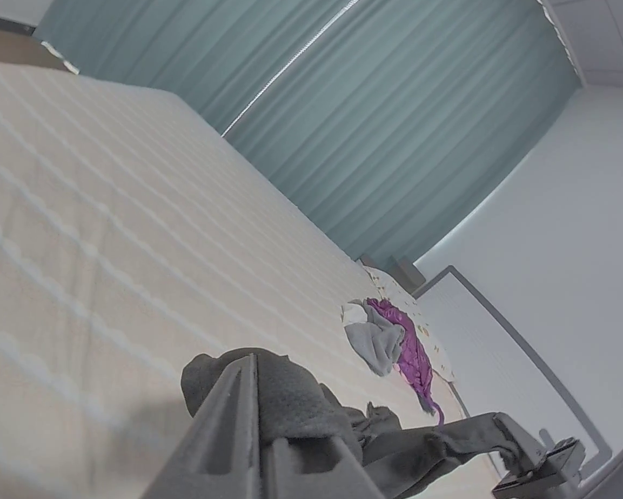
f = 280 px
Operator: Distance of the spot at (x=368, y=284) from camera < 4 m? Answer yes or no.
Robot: Yes.
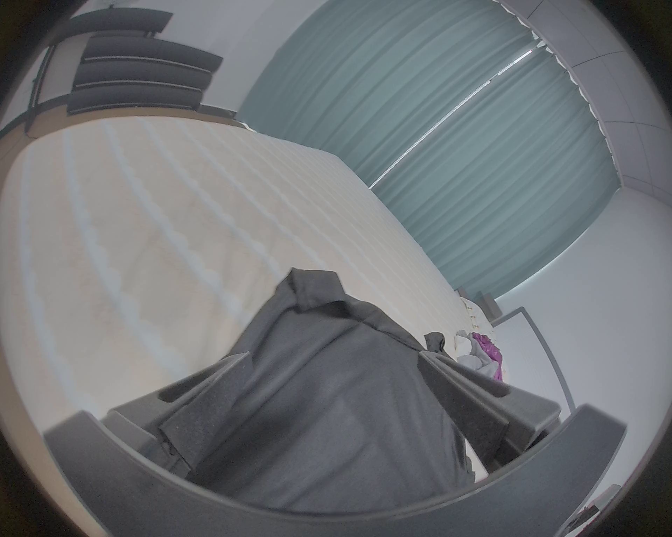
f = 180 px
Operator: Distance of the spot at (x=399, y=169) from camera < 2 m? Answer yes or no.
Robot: Yes.
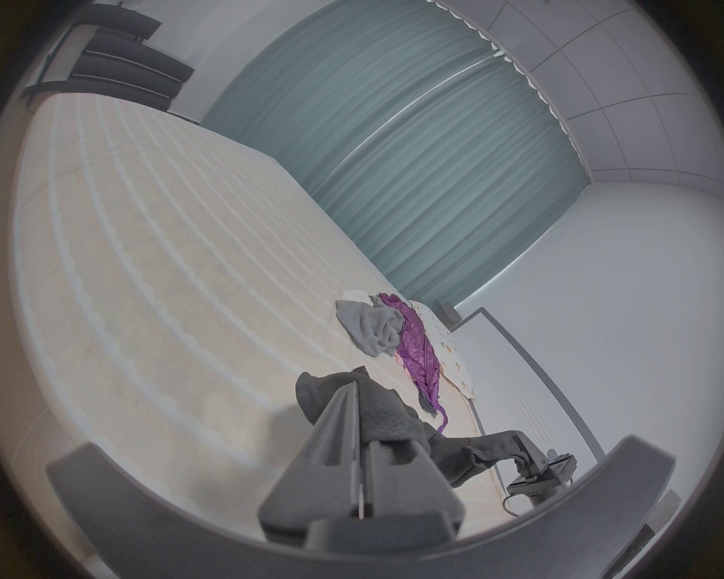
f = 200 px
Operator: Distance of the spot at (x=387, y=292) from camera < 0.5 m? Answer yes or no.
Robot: No.
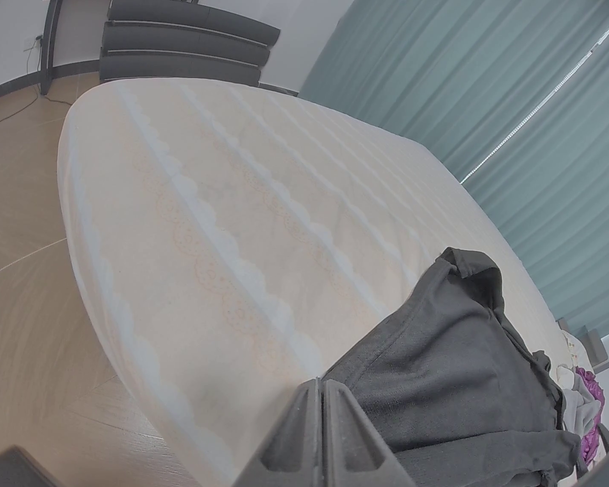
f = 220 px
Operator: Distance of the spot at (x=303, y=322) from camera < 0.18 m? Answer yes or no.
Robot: Yes.
